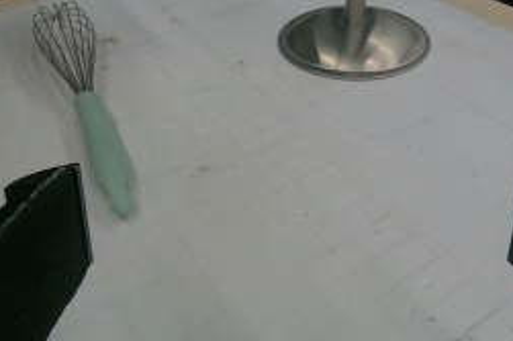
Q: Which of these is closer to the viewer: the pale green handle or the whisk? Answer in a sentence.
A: Between the pale green handle and the whisk, the one that comes first in depth is the pale green handle.
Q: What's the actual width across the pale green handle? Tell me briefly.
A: The pale green handle has a width of 2.5cm.
